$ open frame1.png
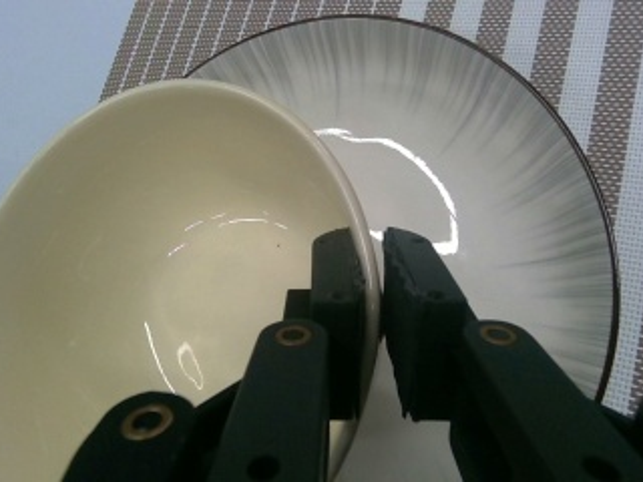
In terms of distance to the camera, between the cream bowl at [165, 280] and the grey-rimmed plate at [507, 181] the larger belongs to the cream bowl.
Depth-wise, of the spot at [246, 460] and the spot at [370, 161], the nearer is the spot at [246, 460].
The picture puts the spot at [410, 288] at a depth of 7.9 centimeters.
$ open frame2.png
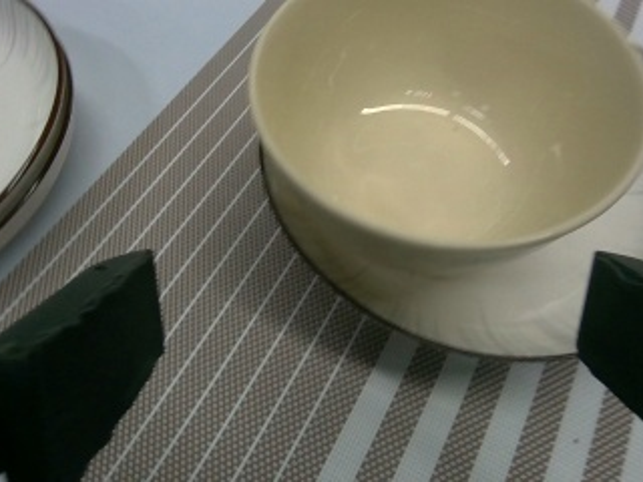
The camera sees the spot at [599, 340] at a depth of 7.9 centimeters.
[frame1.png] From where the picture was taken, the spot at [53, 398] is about 12.7 centimeters away.
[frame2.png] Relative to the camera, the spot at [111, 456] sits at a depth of 15.4 centimeters.
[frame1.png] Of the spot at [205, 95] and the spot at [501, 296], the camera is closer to the spot at [205, 95].
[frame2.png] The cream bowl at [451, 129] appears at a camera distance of 19.9 centimeters.
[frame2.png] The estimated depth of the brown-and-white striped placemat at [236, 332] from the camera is 17.2 centimeters.
